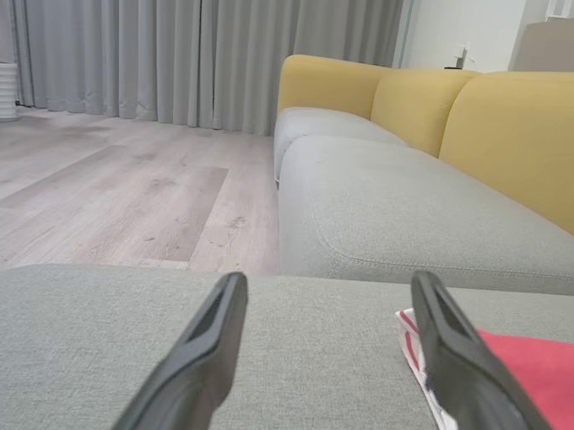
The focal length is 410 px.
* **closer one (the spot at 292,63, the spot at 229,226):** the spot at 229,226
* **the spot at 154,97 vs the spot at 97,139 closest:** the spot at 97,139
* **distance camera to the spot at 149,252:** 126cm
